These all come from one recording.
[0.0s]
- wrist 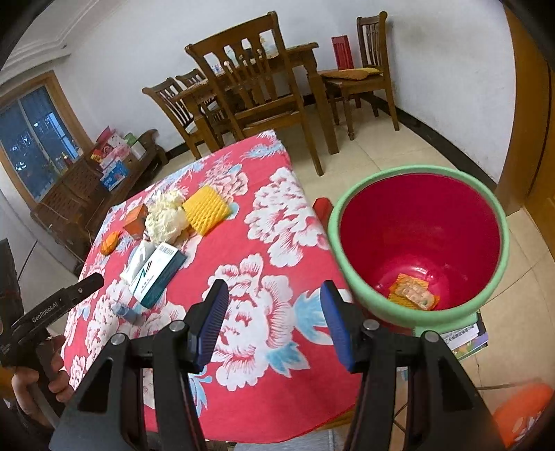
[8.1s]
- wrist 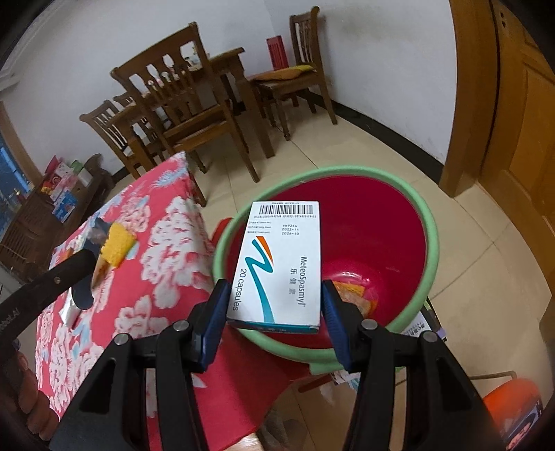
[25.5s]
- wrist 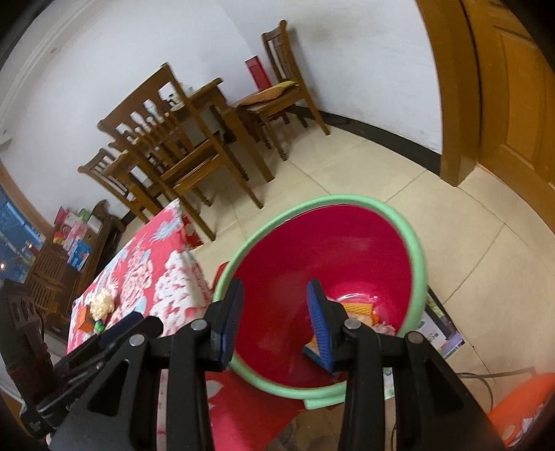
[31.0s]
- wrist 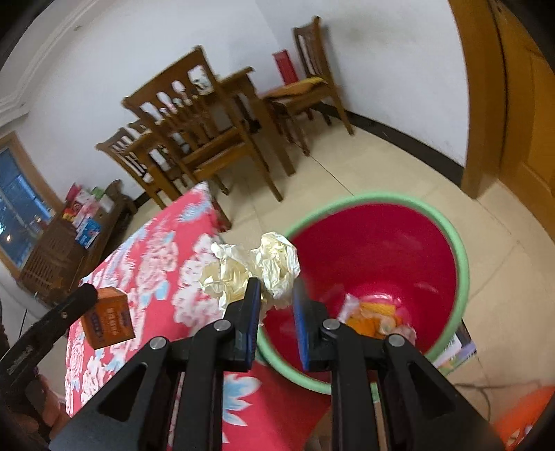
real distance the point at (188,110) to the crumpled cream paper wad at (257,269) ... 933 mm
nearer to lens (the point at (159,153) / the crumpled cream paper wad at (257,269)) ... the crumpled cream paper wad at (257,269)
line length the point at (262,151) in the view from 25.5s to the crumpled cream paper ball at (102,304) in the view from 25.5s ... 1684 mm
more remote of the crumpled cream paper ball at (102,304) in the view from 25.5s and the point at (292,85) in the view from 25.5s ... the point at (292,85) in the view from 25.5s
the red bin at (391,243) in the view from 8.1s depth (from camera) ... 290 mm
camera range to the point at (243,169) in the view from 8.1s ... 1352 mm
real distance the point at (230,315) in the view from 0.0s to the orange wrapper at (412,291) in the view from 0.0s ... 358 mm
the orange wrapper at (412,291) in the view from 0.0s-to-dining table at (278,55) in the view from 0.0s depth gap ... 385 mm
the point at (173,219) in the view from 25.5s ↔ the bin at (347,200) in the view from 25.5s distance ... 348 mm
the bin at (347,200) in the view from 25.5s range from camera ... 254 mm
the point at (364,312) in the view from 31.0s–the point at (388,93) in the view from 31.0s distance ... 1166 mm
